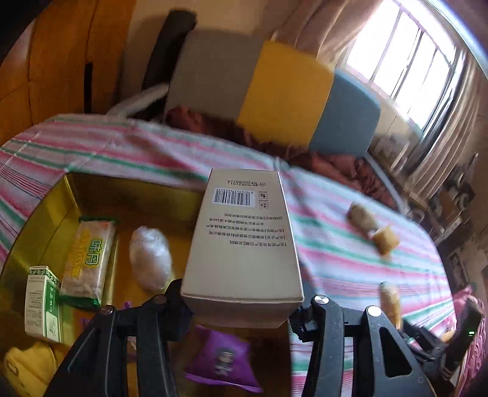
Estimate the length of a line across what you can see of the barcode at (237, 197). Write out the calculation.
True size ≈ 2.5 cm
Edge pixels: (214, 195), (255, 199)
Apparent size = √((255 − 214)² + (199 − 195)²) = 41 px
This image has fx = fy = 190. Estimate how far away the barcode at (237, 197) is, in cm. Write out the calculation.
Depth = focal length × true size / apparent size = 190 × 2.5 / 41 = 11.6 cm
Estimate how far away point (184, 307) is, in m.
0.078
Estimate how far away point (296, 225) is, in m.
0.284
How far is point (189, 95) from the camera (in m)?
0.731
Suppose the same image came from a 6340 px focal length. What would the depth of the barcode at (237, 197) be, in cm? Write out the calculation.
Depth = focal length × true size / apparent size = 6340 × 2.5 / 41 = 386.6 cm
